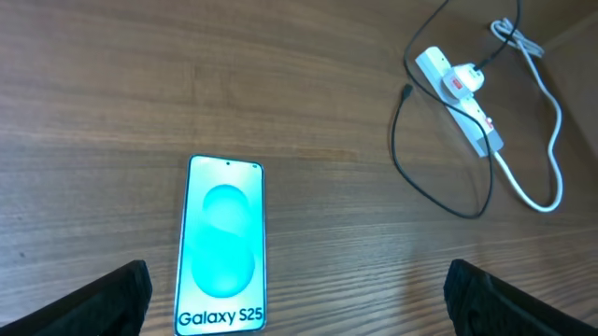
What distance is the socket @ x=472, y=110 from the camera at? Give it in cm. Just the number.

49.9

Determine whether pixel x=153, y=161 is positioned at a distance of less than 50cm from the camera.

Yes

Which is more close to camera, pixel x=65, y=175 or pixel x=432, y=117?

pixel x=65, y=175

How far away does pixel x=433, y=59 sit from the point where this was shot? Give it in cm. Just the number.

50.6

